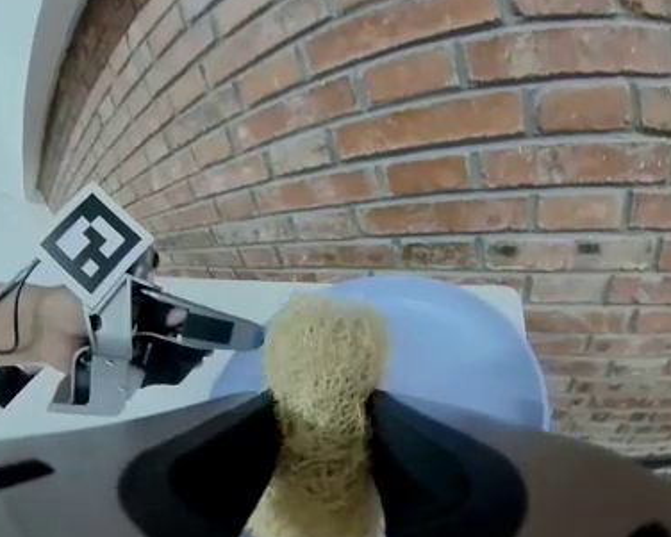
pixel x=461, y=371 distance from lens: 21.0 cm
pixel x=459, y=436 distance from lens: 6.5 cm
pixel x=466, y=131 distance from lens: 27.7 cm
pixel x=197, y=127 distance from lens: 43.9 cm
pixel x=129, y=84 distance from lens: 44.3 cm
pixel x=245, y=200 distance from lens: 49.6 cm
